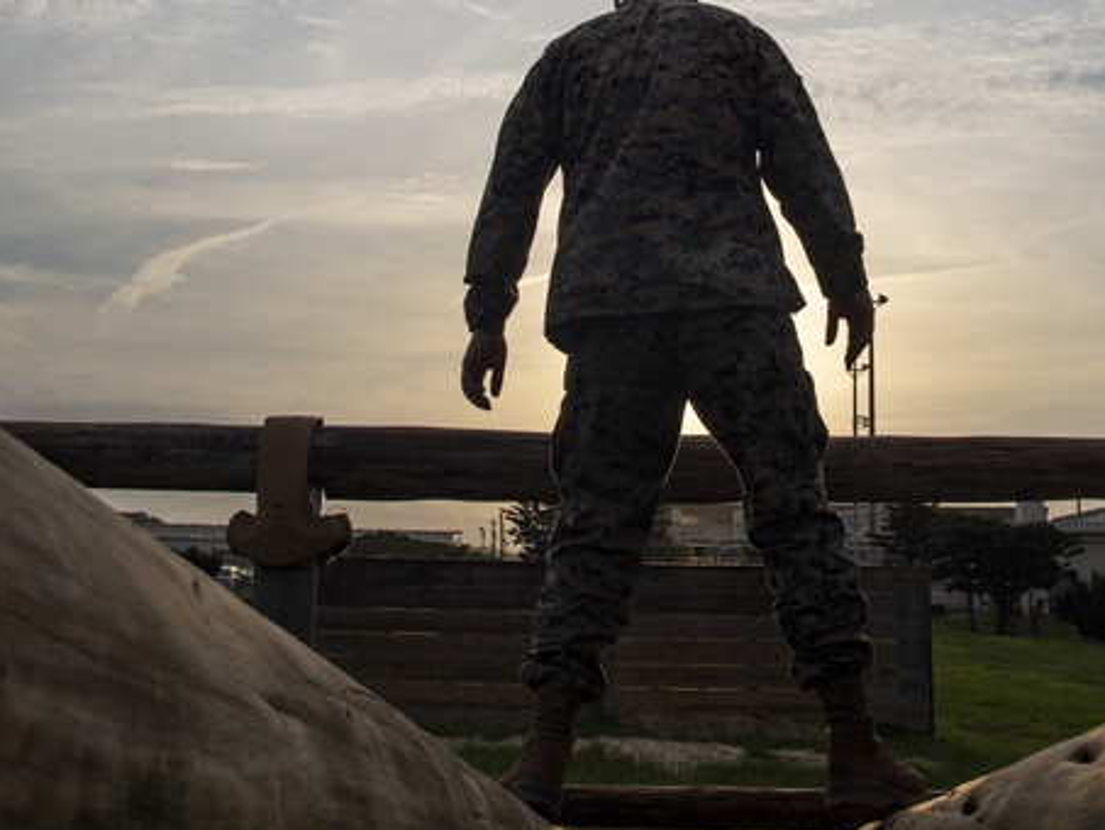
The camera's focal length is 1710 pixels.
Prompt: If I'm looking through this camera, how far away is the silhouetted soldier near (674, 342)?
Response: 343.1 cm

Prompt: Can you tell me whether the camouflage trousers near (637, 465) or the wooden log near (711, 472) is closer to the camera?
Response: The camouflage trousers

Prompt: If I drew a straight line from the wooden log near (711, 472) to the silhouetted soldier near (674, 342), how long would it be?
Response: 103.3 cm

